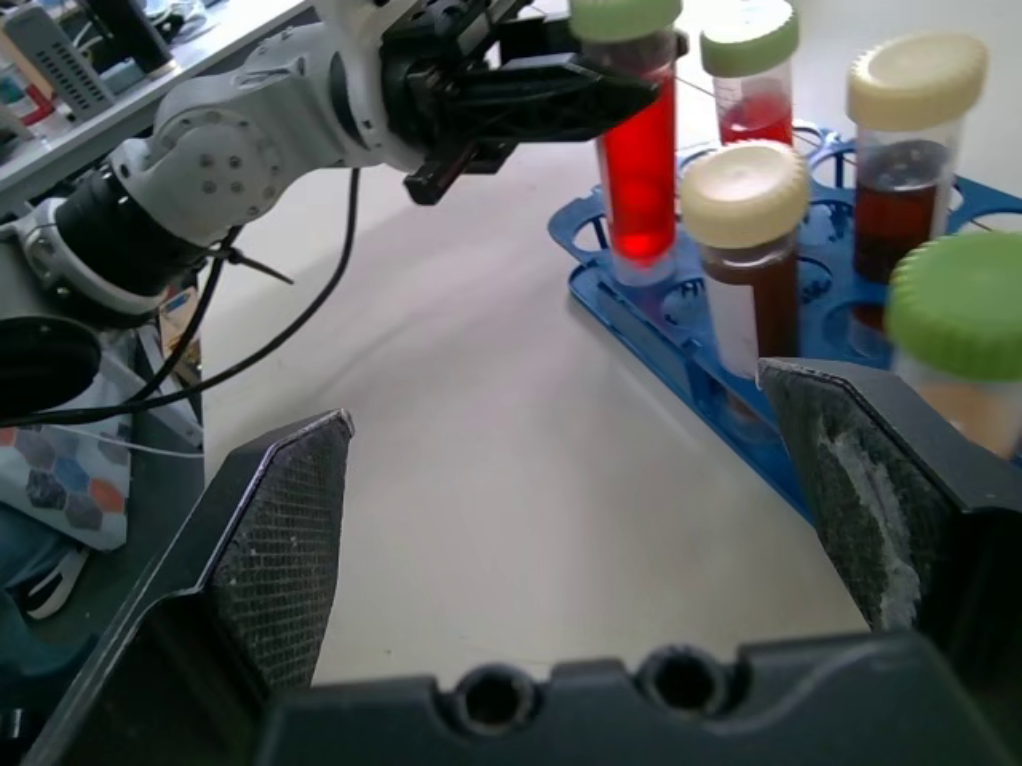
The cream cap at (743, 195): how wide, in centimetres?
3 centimetres.
